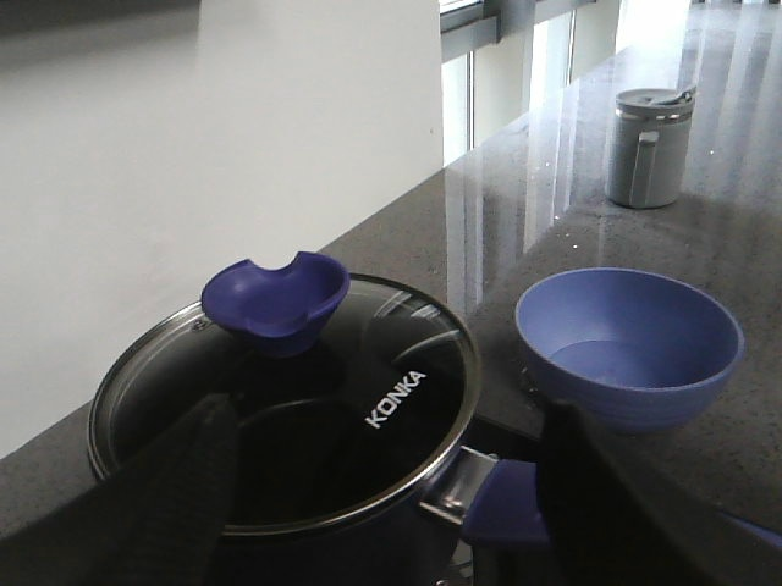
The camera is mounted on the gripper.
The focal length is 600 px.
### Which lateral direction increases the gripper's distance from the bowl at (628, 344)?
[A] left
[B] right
[A]

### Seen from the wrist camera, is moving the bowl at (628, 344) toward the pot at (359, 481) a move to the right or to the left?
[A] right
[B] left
[B]

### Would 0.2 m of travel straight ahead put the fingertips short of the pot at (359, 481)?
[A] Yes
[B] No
[B]

